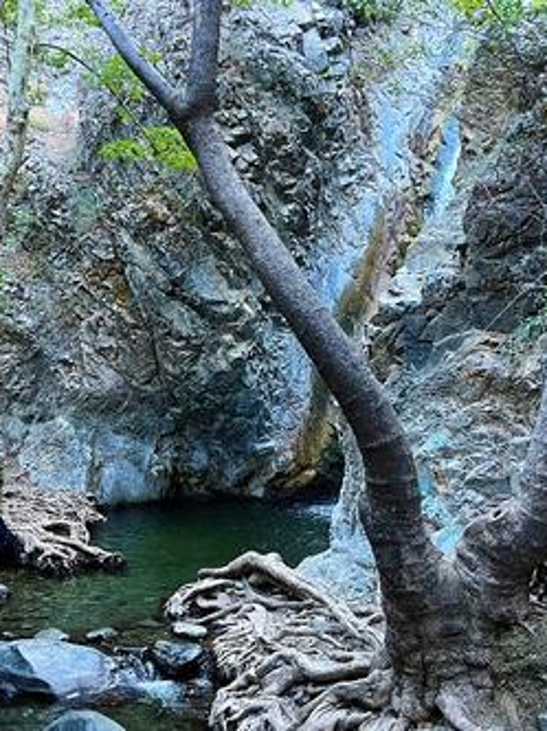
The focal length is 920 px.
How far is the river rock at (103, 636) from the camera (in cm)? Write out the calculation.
Edges: (83, 638), (118, 633)
Real size ~ 32.1 cm
Size in pixels = sqrt((118 - 83)**2 + (638 - 633)**2) = 35 px
Distance from the camera = focal length * real size / size in pixels = 920 * 32.1 / 35 = 843.8 cm
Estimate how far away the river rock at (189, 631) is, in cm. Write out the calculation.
Edges: (170, 628), (207, 632)
Real size ~ 35.1 cm
Size in pixels = sqrt((207 - 170)**2 + (632 - 628)**2) = 37 px
Distance from the camera = focal length * real size / size in pixels = 920 * 35.1 / 37 = 872.8 cm
